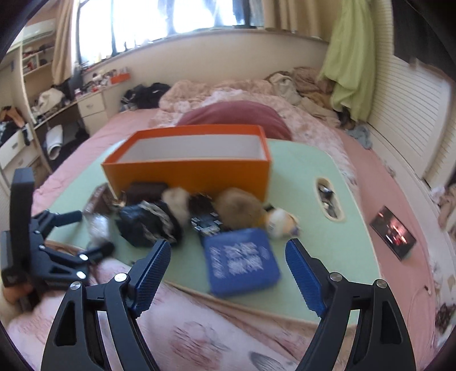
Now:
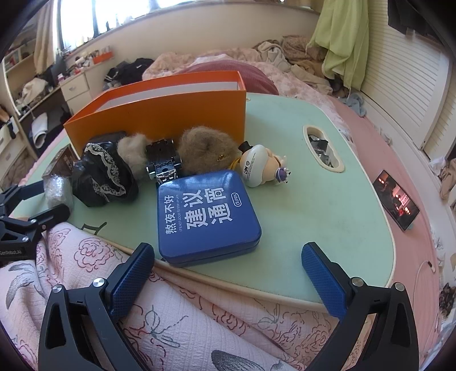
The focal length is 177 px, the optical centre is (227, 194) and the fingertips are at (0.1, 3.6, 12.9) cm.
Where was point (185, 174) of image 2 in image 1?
[223, 229]
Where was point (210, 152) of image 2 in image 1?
[243, 213]
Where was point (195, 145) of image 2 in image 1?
[231, 207]
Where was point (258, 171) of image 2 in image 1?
[279, 231]
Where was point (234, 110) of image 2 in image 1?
[260, 174]
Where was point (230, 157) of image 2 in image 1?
[257, 215]
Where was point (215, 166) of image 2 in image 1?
[246, 223]
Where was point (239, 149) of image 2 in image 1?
[263, 208]
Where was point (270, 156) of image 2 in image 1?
[288, 218]
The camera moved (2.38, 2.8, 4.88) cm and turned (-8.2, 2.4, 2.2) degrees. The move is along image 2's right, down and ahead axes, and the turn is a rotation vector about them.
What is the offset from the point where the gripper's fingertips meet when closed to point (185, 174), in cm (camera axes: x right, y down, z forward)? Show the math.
Match in image 1: (223, 229)
Lens distortion: small
Without the rotation = (223, 229) rotated by (8.2, -2.4, -2.2) degrees = (217, 204)
Disparity in x = 217 − 185 = 32 px
Pixels from centre = 217 − 227 = -10 px
Depth = (focal length × move right − pixels from centre × move ahead) / disparity = (177 × 2.38 − (-10) × 4.88) / 32 = (421.26 − (-48.8)) / 32 = 470.06 / 32 = 14.7 cm
Right of the camera = (x − centre x) × depth / focal length = (185 − 227) × 14.7 / 177 = -3.5 cm
Down from the camera = (y − centre y) × depth / focal length = (174 − 194) × 14.7 / 177 = -1.7 cm
Offset = (right, down, depth) − fingertips = (-3.5, -1.7, 14.7) − (0.1, 3.6, 12.9) = (-3.6, -5.3, 1.8) cm
Would the fingertips close on that exact spot? no
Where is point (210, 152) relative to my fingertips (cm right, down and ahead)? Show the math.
Match in image 1: (243, 213)
Lens distortion: small
Without the rotation = (243, 213) rotated by (8.2, -2.4, -2.2) degrees = (236, 187)
Disparity in y = 187 − 152 = 35 px
Pixels from centre = 187 − 194 = -7 px
Depth = (focal length × move down − pixels from centre × move ahead) / disparity = (177 × 2.8 − (-7) × 4.88) / 35 = (495.6 − (-34.16)) / 35 = 529.76 / 35 = 15.1 cm
Right of the camera = (x − centre x) × depth / focal length = (210 − 227) × 15.1 / 177 = -1.5 cm
Down from the camera = (y − centre y) × depth / focal length = (152 − 194) × 15.1 / 177 = -3.6 cm
Offset = (right, down, depth) − fingertips = (-1.5, -3.6, 15.1) − (0.1, 3.6, 12.9) = (-1.6, -7.2, 2.2) cm
Would the fingertips close on that exact spot? no
